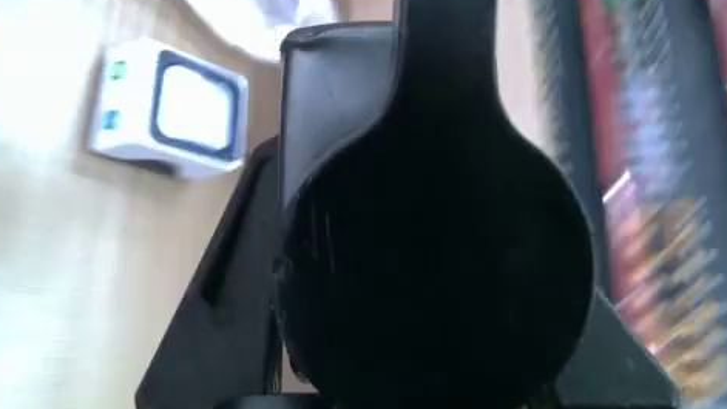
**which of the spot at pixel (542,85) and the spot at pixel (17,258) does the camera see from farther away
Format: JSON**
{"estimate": "spot at pixel (542,85)"}

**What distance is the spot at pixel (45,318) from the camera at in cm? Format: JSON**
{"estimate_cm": 35.8}

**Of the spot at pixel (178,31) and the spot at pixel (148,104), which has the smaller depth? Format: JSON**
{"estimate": "spot at pixel (148,104)"}

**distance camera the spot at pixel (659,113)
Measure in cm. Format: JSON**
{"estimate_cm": 62.7}

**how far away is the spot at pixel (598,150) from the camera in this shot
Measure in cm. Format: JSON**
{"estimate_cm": 65.8}

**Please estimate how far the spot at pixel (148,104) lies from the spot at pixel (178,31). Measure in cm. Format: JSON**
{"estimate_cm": 14.6}

